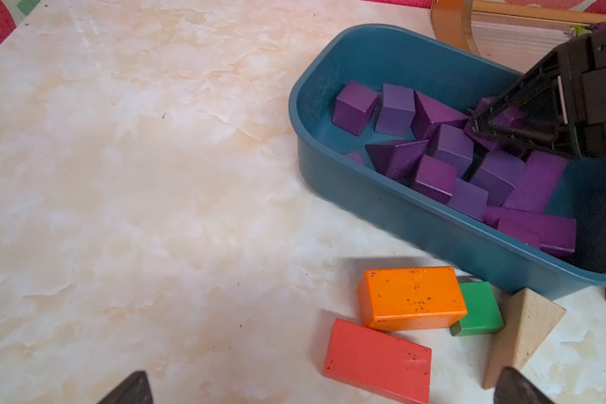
Input: A mislabeled point sits on the red block @ 377,361 although it was supposed to mark the tan block @ 532,315. Is the mistake an offset to the left or right?
Output: left
Input: If the arms must not cross, with one working from the image's left and the other from its right, which object goes to the left arm, the tan block @ 532,315 or the red block @ 377,361?
Output: the red block
Input: On which side should I place a label so it stays clear of the dark teal storage bin @ 602,193, left or right?
Output: left
